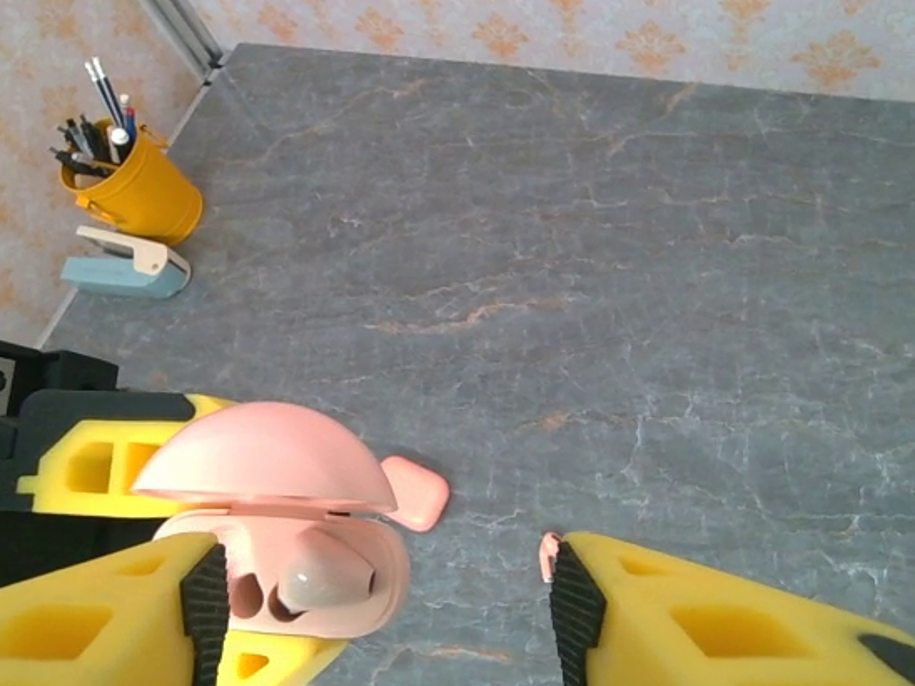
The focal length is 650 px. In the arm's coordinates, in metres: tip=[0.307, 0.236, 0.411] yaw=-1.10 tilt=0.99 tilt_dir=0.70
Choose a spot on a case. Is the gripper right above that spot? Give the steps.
Case: at (298, 566)
Spot straight below the gripper: (589, 647)
Gap right in the image ~ -0.025 m
Gap up in the image ~ 0.002 m
Image right, in the arm's axes = (cos(yaw), sin(yaw)) = (cos(-1.10), sin(-1.10)) = (0.454, -0.891)
Image up, in the arm's axes = (-sin(yaw), cos(yaw)) = (0.891, 0.454)
Move = gap right * image right + gap up * image up = -0.025 * (0.454, -0.891) + 0.002 * (0.891, 0.454) = (-0.010, 0.023) m
New position = tip + move = (0.307, 0.236) + (-0.010, 0.023) = (0.297, 0.259) m
Length of the move = sqrt((-0.010)**2 + 0.023**2) = 0.025 m
Lined up (within 0.02 m)? 0.025 >= 0.02, so no
